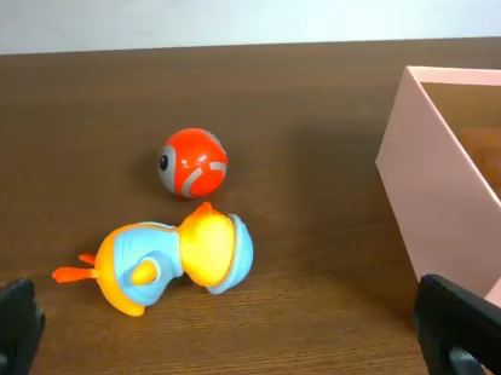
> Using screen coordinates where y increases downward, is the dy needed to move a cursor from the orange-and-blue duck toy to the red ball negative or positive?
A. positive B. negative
B
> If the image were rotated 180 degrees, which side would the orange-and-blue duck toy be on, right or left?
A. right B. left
A
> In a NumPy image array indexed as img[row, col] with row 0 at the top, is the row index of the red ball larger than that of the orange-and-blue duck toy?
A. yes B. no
B
